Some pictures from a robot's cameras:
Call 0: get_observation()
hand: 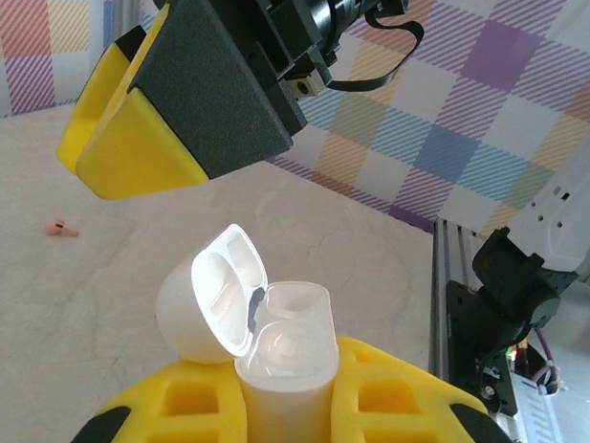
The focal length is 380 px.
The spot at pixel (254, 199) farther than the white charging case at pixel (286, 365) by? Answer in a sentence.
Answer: Seen from the camera, the spot at pixel (254, 199) lies further off than the white charging case at pixel (286, 365) by about 530 mm.
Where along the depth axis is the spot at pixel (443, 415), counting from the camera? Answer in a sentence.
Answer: The distance from the camera to the spot at pixel (443, 415) is 59 mm.
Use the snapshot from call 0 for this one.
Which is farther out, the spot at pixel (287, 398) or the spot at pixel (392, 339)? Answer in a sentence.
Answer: Between the spot at pixel (287, 398) and the spot at pixel (392, 339), the more distant from the lens is the spot at pixel (392, 339).
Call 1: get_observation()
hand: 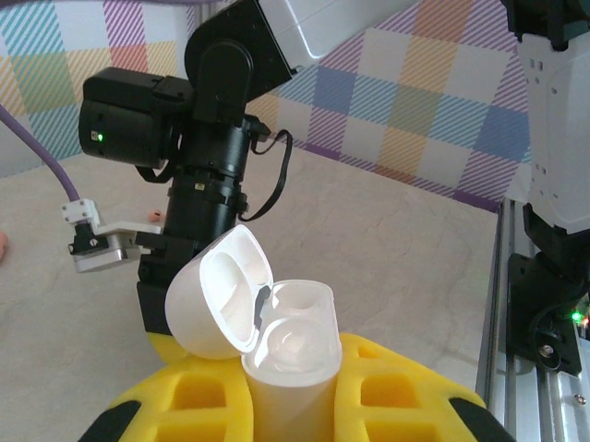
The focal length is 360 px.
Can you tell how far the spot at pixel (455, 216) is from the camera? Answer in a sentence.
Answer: The spot at pixel (455, 216) lies at roughly 632 mm from the camera.
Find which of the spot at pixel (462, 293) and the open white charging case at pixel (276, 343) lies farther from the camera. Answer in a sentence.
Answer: Checking the spot at pixel (462, 293) against the open white charging case at pixel (276, 343), the farther from the camera turns out to be the spot at pixel (462, 293).
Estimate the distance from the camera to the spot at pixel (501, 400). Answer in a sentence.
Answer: The camera is separated from the spot at pixel (501, 400) by 346 mm.
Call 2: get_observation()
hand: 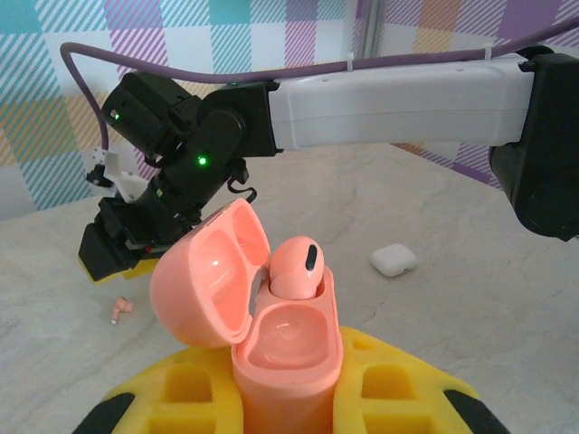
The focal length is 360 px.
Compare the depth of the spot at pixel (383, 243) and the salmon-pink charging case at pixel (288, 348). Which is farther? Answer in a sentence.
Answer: From the camera's viewpoint, the farther of the spot at pixel (383, 243) and the salmon-pink charging case at pixel (288, 348) is the spot at pixel (383, 243).
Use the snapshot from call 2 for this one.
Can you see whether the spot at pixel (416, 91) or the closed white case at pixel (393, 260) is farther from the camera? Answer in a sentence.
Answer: Of the two, the spot at pixel (416, 91) and the closed white case at pixel (393, 260), the farther is the closed white case at pixel (393, 260).
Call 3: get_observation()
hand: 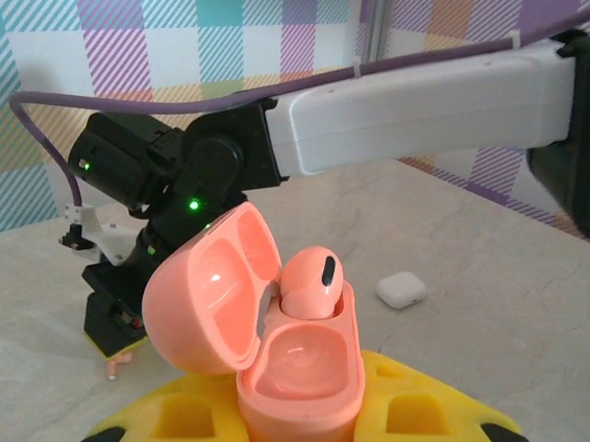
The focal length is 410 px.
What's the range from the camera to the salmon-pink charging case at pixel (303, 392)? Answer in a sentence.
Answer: Seen from the camera, the salmon-pink charging case at pixel (303, 392) lies at a depth of 64 mm.
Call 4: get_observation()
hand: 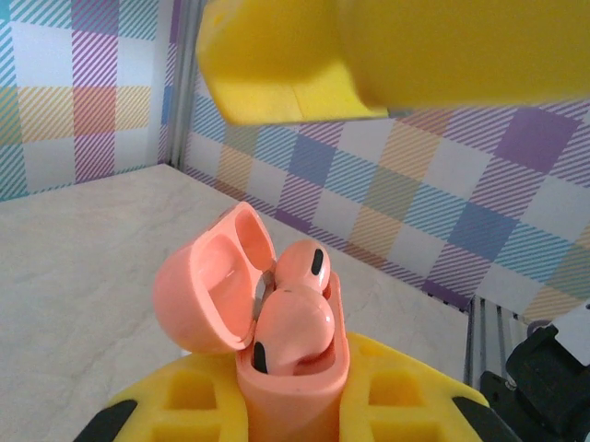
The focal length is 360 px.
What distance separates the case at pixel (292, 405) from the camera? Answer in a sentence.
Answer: From where the picture was taken, the case at pixel (292, 405) is about 58 mm away.
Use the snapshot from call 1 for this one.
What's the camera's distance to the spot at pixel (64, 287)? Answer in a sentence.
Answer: Judging by eye, the spot at pixel (64, 287) is 390 mm from the camera.
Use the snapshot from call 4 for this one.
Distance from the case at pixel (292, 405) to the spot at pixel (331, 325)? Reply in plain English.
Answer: Straight-line distance, the spot at pixel (331, 325) to the case at pixel (292, 405): 16 mm.
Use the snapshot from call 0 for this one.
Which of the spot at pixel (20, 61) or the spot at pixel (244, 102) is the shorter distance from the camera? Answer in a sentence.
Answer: Of the two, the spot at pixel (20, 61) and the spot at pixel (244, 102), the one nearest the camera is the spot at pixel (244, 102).
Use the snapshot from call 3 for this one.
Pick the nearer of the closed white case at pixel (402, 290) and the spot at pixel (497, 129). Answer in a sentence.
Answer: Of the closed white case at pixel (402, 290) and the spot at pixel (497, 129), the shallower in depth is the spot at pixel (497, 129).
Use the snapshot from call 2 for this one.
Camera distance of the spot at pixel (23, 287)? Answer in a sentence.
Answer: The spot at pixel (23, 287) has a depth from the camera of 434 mm.
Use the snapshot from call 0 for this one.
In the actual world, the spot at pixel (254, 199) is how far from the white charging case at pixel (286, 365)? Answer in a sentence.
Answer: A straight line from the spot at pixel (254, 199) to the white charging case at pixel (286, 365) would be 537 mm long.
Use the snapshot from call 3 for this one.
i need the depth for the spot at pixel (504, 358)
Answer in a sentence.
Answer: The spot at pixel (504, 358) has a depth from the camera of 429 mm.
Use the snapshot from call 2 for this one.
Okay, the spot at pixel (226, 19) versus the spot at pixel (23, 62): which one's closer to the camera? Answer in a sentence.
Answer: For the spot at pixel (226, 19) versus the spot at pixel (23, 62), closer to the camera is the spot at pixel (23, 62).
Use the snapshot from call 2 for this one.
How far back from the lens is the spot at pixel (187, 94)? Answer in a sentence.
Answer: Judging by eye, the spot at pixel (187, 94) is 334 mm from the camera.
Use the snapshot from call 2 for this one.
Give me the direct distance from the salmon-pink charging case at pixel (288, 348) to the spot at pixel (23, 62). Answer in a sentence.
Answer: From the salmon-pink charging case at pixel (288, 348) to the spot at pixel (23, 62) it is 614 mm.
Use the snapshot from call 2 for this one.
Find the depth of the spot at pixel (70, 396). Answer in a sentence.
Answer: The spot at pixel (70, 396) lies at roughly 325 mm from the camera.
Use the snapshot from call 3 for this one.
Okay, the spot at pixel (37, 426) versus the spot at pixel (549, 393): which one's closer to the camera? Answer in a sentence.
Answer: Between the spot at pixel (549, 393) and the spot at pixel (37, 426), the nearer to the camera turns out to be the spot at pixel (37, 426).
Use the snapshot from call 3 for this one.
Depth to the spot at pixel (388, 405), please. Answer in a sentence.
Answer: From where the picture was taken, the spot at pixel (388, 405) is about 65 mm away.
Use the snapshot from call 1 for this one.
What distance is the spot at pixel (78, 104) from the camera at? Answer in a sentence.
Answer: The picture puts the spot at pixel (78, 104) at a depth of 649 mm.
